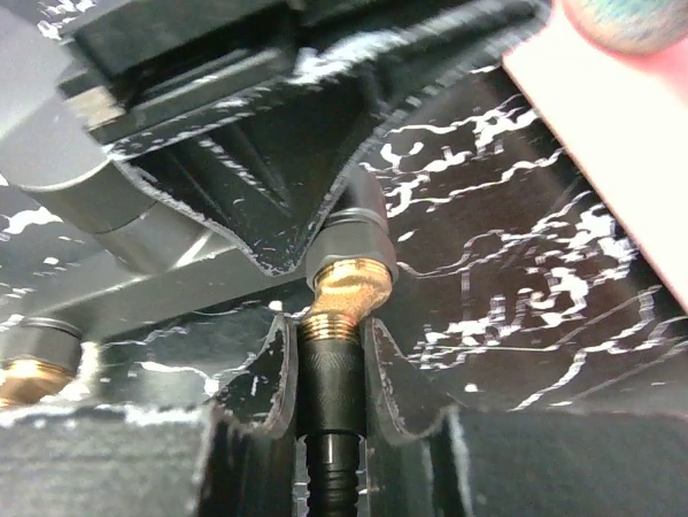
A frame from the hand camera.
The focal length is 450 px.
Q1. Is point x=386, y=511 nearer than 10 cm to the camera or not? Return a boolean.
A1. True

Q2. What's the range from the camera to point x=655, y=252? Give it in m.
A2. It's about 0.297 m away.

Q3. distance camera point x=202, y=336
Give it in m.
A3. Somewhere near 0.255 m.

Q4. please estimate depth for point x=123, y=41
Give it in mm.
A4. It's 84 mm away.

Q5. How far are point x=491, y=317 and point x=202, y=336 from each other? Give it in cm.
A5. Approximately 17.6 cm.

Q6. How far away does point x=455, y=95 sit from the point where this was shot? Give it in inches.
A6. It's 13.5 in away.

